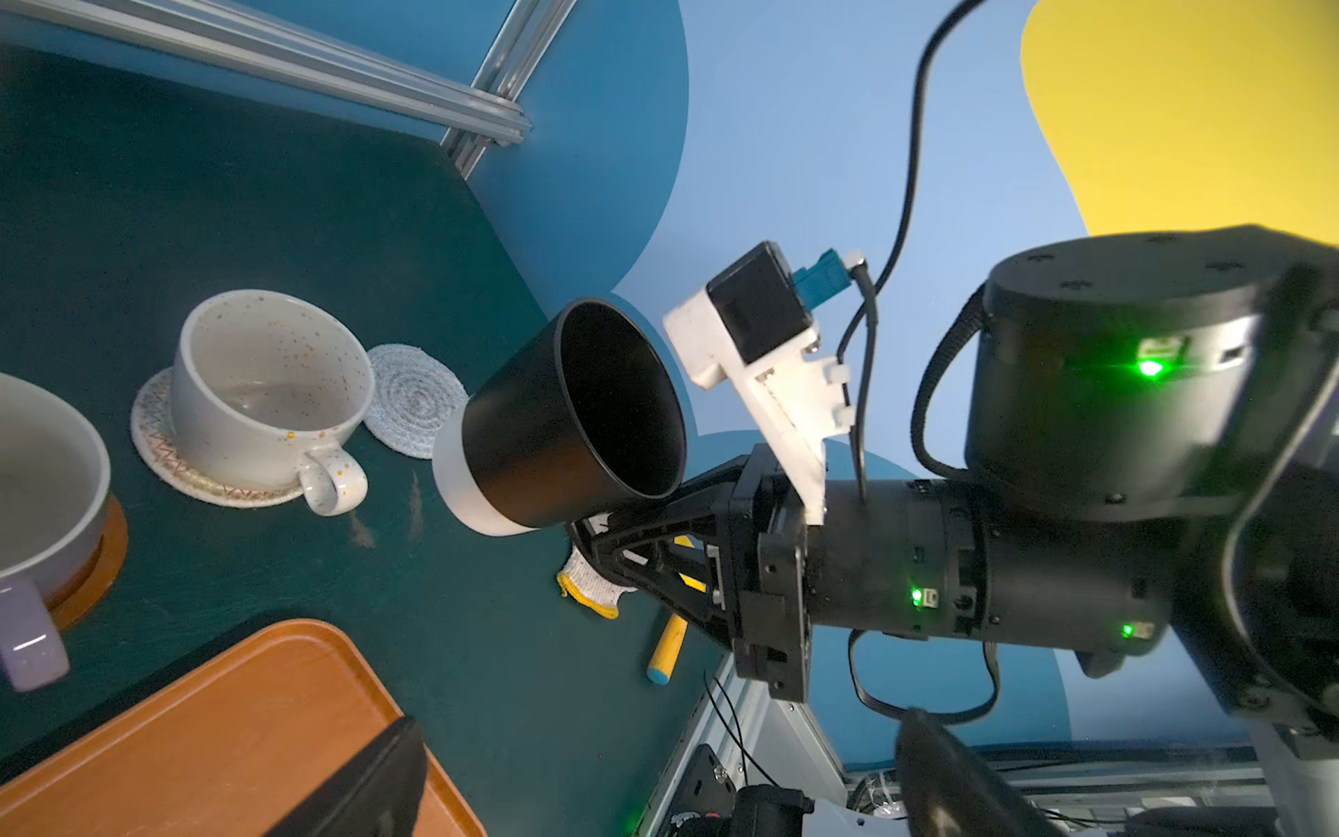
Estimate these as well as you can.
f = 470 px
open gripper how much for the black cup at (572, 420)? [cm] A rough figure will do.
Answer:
Probably around 8 centimetres.
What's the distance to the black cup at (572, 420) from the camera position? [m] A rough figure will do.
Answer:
Somewhere near 0.17 metres.
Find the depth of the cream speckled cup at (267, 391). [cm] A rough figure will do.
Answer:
33 centimetres from the camera.
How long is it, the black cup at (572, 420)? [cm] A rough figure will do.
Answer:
Roughly 12 centimetres at its longest.
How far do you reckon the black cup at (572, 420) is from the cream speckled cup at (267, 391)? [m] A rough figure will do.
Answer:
They're about 0.30 metres apart.
